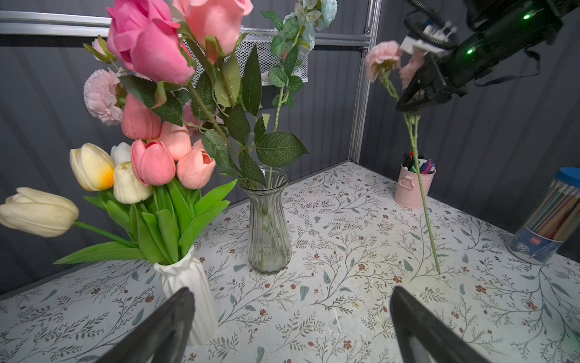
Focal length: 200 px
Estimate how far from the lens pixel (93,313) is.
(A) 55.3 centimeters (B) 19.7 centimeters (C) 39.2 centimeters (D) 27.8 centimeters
C
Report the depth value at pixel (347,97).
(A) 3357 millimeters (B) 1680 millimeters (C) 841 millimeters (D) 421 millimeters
C
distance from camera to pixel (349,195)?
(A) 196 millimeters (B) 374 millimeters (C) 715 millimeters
C
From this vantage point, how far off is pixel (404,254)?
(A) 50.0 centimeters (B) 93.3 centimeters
A
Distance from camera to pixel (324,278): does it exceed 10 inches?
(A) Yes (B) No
A
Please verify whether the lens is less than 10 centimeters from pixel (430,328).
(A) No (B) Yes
B
